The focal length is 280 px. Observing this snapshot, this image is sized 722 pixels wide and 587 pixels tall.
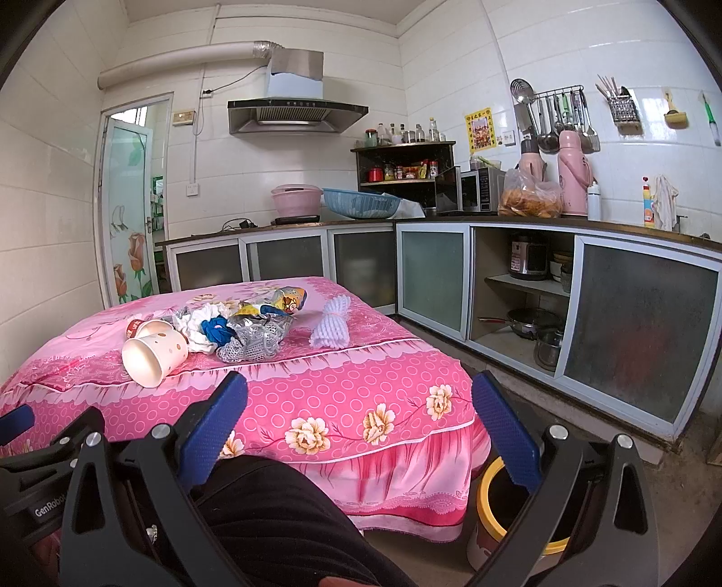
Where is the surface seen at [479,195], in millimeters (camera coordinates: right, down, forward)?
(647, -531, 1353)

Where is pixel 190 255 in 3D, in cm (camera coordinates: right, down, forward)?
(-90.5, -20.1, 127.2)

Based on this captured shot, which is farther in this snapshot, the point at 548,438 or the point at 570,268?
the point at 570,268

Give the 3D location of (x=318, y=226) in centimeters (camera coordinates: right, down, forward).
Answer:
(-23.9, -37.7, 152.9)

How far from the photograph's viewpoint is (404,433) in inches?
12.09

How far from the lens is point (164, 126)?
1.78 meters

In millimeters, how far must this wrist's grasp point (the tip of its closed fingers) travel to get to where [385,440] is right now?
220

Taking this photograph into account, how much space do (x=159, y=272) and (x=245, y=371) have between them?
2.64 meters

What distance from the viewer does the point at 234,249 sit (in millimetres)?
1369

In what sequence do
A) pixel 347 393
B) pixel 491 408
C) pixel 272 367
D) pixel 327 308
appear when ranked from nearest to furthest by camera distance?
pixel 491 408 < pixel 347 393 < pixel 272 367 < pixel 327 308

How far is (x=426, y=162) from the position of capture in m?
2.04

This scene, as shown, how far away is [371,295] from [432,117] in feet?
5.20

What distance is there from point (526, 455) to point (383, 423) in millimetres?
254

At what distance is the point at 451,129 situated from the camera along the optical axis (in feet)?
5.87

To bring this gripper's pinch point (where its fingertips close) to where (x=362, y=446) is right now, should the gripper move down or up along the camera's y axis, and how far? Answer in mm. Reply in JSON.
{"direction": "down", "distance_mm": 139}

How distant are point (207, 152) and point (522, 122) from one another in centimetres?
213.0

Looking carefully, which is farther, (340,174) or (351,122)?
(340,174)

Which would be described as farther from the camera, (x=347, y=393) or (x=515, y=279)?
(x=515, y=279)

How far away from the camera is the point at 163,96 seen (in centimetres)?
135.4

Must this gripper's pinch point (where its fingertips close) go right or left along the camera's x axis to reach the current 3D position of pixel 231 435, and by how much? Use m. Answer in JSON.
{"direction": "left", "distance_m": 0.132}

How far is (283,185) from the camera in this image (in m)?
1.75

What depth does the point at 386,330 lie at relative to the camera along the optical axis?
0.48 meters

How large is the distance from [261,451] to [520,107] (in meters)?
1.92

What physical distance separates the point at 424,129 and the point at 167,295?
7.402 ft

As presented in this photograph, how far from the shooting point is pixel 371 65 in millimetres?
1979

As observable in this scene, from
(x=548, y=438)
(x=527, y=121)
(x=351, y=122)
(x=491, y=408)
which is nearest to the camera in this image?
(x=548, y=438)

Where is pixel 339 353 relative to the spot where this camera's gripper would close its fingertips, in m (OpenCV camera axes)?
(-0.031, 0.048, 0.254)
